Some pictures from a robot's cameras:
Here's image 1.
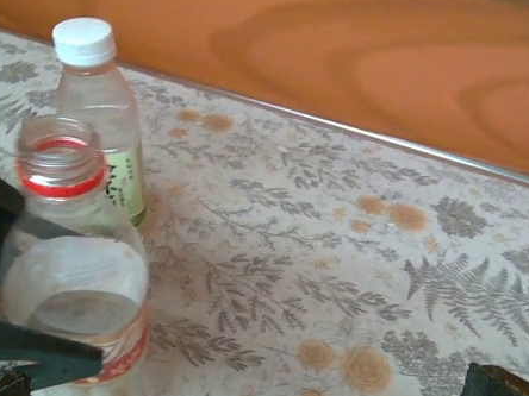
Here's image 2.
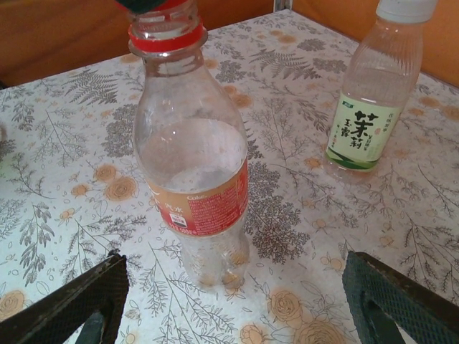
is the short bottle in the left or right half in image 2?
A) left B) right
B
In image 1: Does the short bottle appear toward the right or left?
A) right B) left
B
